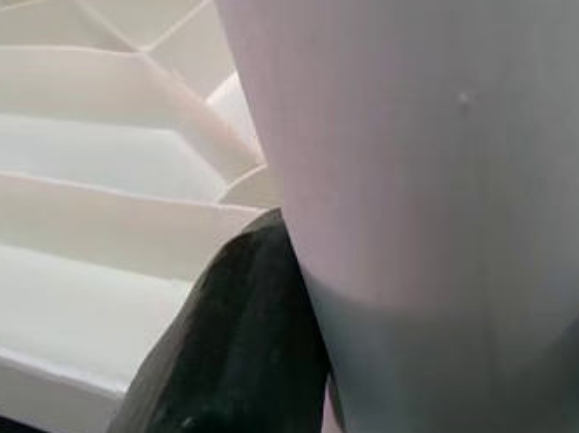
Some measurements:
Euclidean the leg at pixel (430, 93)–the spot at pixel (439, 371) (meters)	0.03
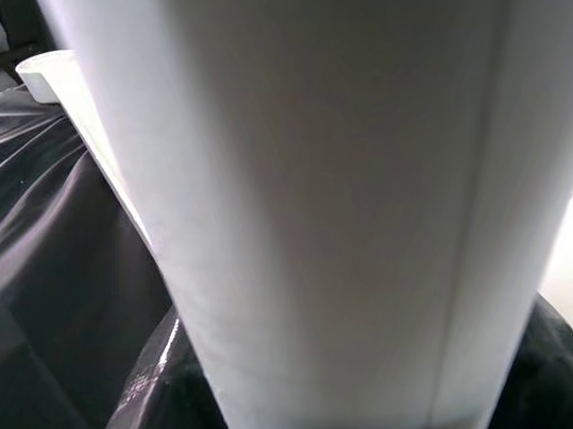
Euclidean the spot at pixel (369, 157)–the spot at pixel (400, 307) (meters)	0.02
